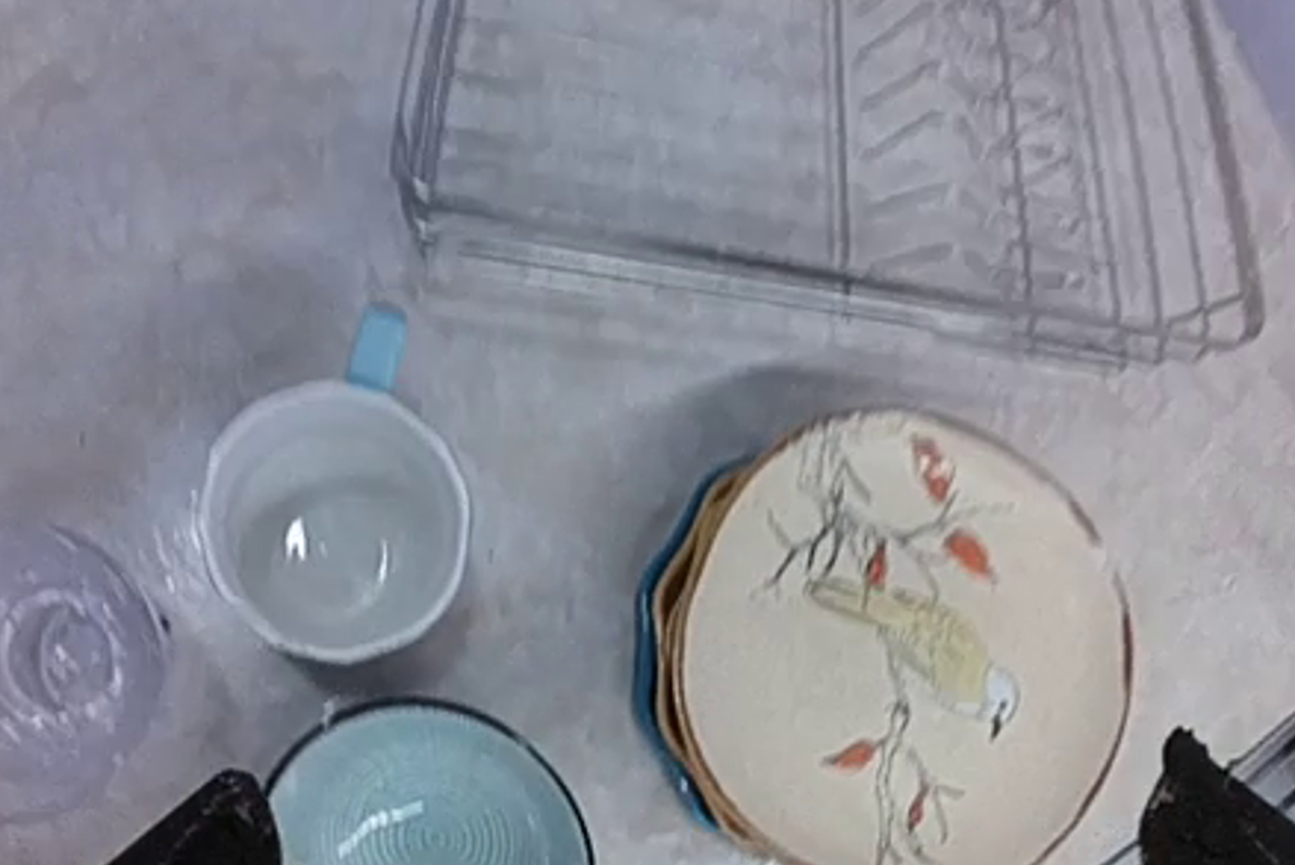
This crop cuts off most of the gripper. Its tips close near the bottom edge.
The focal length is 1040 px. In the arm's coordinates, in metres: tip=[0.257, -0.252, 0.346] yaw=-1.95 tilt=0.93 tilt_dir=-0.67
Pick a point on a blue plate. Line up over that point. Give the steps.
Blue plate: at (435, 836)
Going straight down, the gripper lands at: (417, 771)
Offset right in the image ~ 0.008 m
Offset up in the image ~ -0.025 m
Image right, in the arm's axes = (cos(yaw), sin(yaw)) = (cos(-1.95), sin(-1.95)) = (-0.370, -0.929)
Image up, in the arm's axes = (-sin(yaw), cos(yaw)) = (0.929, -0.370)
Move = offset right * image right + offset up * image up = 0.008 * (-0.370, -0.929) + (-0.025) * (0.929, -0.370) = (-0.026, 0.002) m
Target = tip + move = (0.257, -0.252) + (-0.026, 0.002) = (0.231, -0.250) m
Length of the move = sqrt((-0.026)**2 + 0.002**2) = 0.026 m
Lined up already (within 0.02 m)? 0.026 >= 0.02, so no
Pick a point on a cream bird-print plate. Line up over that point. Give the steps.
Cream bird-print plate: at (907, 665)
Going straight down, the gripper lands at: (417, 771)
Offset right in the image ~ 0.187 m
Offset up in the image ~ 0.040 m
Image right, in the arm's axes = (cos(yaw), sin(yaw)) = (cos(-1.95), sin(-1.95)) = (-0.370, -0.929)
Image up, in the arm's axes = (-sin(yaw), cos(yaw)) = (0.929, -0.370)
Move = offset right * image right + offset up * image up = 0.187 * (-0.370, -0.929) + 0.040 * (0.929, -0.370) = (-0.032, -0.189) m
Target = tip + move = (0.257, -0.252) + (-0.032, -0.189) = (0.225, -0.441) m
Length of the move = sqrt((-0.032)**2 + (-0.189)**2) = 0.192 m
Lined up already (within 0.02 m)? 0.192 >= 0.02, so no
